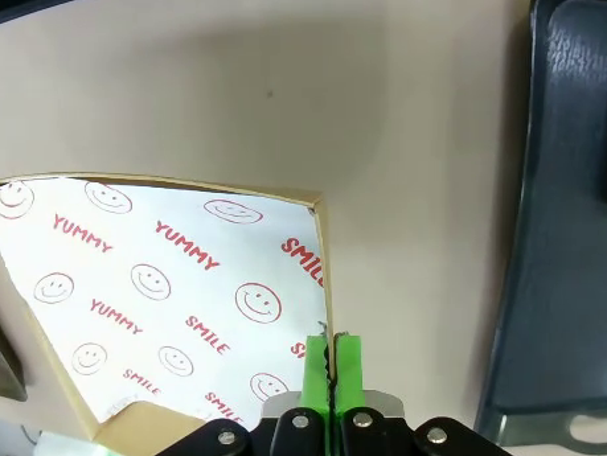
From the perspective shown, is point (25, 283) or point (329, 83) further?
point (329, 83)

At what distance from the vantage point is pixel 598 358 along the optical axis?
34.1 cm

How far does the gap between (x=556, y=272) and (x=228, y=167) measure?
0.787 ft

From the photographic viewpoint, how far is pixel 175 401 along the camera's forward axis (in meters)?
0.19

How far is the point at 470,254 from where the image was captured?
0.32 m

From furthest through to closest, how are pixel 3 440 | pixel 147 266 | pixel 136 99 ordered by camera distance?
pixel 3 440
pixel 136 99
pixel 147 266

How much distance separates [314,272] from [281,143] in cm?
17.4

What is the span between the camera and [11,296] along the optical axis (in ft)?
1.38

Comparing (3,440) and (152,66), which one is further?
(3,440)

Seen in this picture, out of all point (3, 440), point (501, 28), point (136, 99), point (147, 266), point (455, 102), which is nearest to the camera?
point (147, 266)

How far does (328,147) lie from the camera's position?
295 mm

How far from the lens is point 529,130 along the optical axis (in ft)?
0.83

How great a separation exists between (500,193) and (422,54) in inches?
4.07

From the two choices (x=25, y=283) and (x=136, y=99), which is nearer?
(x=25, y=283)

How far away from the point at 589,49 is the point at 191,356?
264 millimetres

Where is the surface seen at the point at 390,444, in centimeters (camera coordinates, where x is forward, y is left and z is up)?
(9.5, -1.8, -4.7)

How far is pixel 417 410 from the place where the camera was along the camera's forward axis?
0.41 m

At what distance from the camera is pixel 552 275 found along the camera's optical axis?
308 millimetres

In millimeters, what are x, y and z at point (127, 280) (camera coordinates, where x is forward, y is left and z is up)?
(158, 61, -18)

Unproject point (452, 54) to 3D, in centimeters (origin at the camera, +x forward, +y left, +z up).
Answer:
(25.4, -8.5, 10.0)

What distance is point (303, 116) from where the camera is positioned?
288 mm

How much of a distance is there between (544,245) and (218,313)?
0.781 ft
